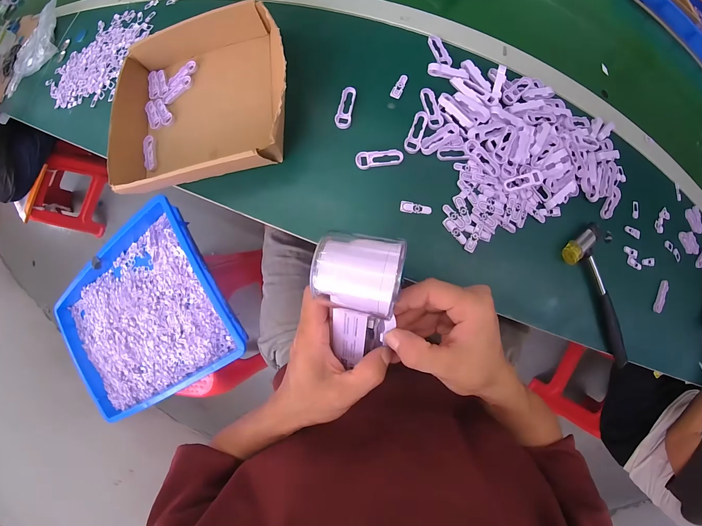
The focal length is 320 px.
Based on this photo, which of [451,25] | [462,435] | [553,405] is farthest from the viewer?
[553,405]

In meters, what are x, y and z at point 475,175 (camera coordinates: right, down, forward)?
(0.140, -0.095, 0.327)

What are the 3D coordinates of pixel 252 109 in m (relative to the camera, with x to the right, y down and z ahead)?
(-0.118, -0.184, 0.338)

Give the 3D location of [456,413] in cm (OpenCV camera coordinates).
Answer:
(11.9, 17.2, 31.9)

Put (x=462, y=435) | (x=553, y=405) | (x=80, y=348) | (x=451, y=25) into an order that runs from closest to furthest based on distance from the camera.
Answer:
(x=462, y=435) < (x=451, y=25) < (x=80, y=348) < (x=553, y=405)

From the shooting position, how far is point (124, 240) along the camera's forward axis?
0.607 m

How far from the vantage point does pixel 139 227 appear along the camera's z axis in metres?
0.596

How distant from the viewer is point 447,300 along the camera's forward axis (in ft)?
0.773

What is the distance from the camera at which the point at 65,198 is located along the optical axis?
1.038 m

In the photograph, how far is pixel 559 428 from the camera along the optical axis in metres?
0.299

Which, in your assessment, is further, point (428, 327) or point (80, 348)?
point (80, 348)

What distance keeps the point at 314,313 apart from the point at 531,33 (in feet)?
1.554

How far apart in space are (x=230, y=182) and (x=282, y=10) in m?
0.262

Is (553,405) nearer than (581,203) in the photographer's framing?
No

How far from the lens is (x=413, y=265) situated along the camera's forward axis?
35.0 cm

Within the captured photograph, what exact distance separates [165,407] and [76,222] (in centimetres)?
83.8

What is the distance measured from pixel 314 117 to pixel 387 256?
0.224 metres

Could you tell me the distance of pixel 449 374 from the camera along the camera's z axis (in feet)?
0.744

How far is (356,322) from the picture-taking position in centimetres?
24.4

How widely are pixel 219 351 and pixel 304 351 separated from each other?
455 mm

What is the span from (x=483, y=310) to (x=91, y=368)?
0.913m

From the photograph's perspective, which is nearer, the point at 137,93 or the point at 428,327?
the point at 428,327

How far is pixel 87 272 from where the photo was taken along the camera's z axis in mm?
575
